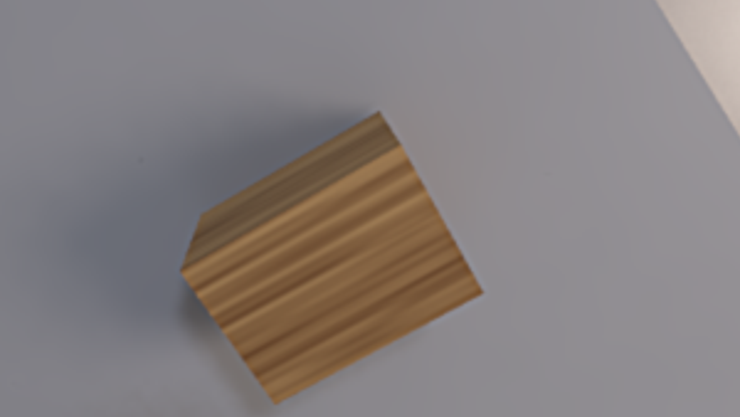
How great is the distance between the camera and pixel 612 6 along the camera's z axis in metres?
0.169

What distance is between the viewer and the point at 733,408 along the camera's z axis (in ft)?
0.684

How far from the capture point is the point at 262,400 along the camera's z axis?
0.192 metres

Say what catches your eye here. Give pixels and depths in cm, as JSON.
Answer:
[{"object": "block", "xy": [326, 260], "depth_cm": 14.3}]

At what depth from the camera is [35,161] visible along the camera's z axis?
166 mm

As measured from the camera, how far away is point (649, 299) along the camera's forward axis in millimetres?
195

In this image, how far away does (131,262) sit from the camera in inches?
6.94

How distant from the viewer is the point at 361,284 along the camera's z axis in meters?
0.146
